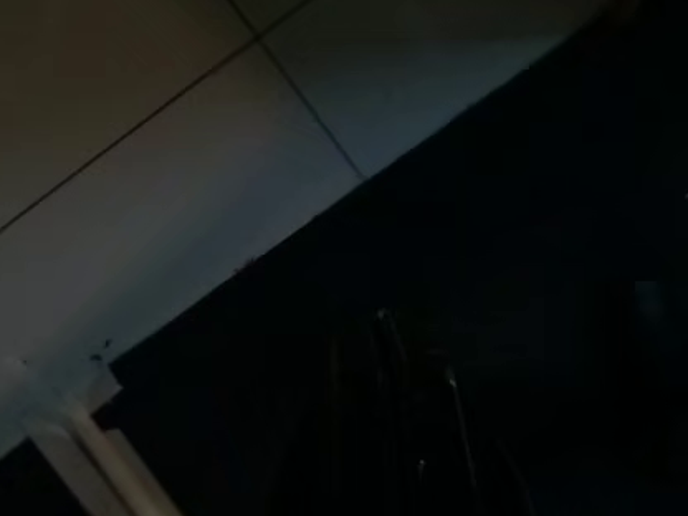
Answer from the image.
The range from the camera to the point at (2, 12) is 31.0 inches.
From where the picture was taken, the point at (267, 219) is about 28.5 inches away.
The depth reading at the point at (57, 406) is 28.4 inches.
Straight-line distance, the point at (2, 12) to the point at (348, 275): 20.5 inches.
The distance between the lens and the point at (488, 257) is 27.6 inches.
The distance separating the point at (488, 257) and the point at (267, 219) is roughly 9.3 inches.
